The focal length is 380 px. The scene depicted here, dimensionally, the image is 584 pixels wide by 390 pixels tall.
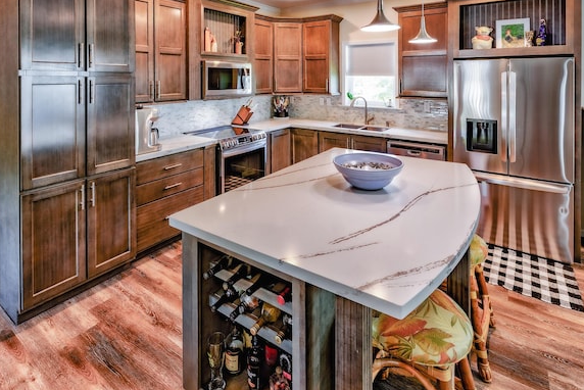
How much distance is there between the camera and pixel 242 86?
182 inches

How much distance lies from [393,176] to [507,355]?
4.15ft

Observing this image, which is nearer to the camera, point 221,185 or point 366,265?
point 366,265

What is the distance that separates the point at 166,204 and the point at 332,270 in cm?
270

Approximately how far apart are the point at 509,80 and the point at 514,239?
4.78ft

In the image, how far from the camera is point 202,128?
15.4 feet

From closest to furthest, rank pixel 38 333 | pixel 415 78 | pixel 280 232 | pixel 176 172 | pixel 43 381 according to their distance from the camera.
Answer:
1. pixel 280 232
2. pixel 43 381
3. pixel 38 333
4. pixel 176 172
5. pixel 415 78

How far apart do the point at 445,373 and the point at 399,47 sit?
12.7ft

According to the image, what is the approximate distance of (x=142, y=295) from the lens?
2.82 meters

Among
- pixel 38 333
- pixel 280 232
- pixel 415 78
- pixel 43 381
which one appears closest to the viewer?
pixel 280 232

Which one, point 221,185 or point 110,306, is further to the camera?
point 221,185

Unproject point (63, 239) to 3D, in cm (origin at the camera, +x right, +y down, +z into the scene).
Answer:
(-158, 31, 261)

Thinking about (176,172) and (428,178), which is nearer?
(428,178)

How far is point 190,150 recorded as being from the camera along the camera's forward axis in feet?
12.3

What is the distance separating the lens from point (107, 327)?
244cm

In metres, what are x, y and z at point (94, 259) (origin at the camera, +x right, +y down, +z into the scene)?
(-1.49, 0.49, 2.85)

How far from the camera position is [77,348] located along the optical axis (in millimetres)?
2232

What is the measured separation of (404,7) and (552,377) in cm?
378

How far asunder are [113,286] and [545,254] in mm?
3734

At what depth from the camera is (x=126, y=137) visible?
297cm

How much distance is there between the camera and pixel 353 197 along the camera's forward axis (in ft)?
6.40

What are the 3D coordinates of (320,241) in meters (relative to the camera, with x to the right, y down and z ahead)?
(0.10, 0.17, 1.40)

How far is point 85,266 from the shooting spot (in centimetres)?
278
